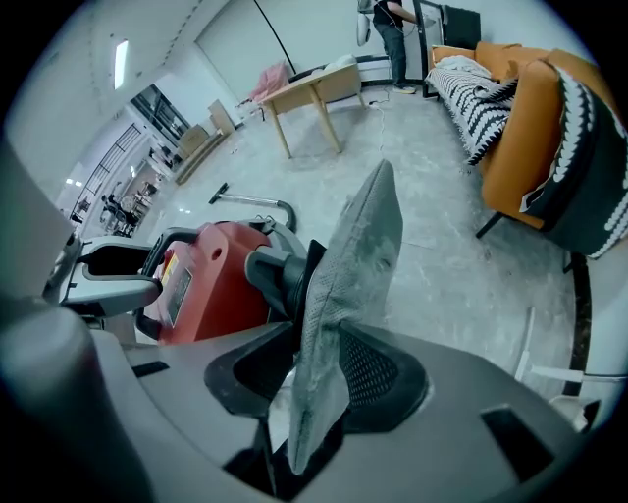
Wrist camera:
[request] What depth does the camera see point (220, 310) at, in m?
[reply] Approximately 0.100m.
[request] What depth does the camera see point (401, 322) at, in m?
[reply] Approximately 0.384m.
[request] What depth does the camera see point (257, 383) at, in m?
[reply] Approximately 0.062m.
